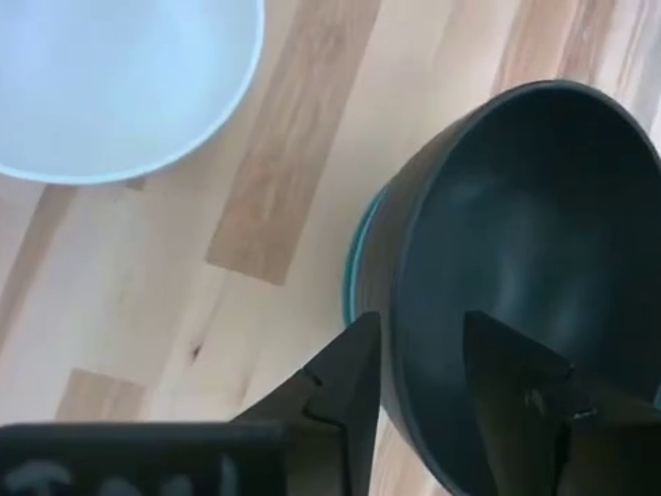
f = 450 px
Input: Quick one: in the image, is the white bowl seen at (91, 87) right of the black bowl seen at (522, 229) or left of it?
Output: left
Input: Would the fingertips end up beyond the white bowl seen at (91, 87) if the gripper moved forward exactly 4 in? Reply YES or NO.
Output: NO
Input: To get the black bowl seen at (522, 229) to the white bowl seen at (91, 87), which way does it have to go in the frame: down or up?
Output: up
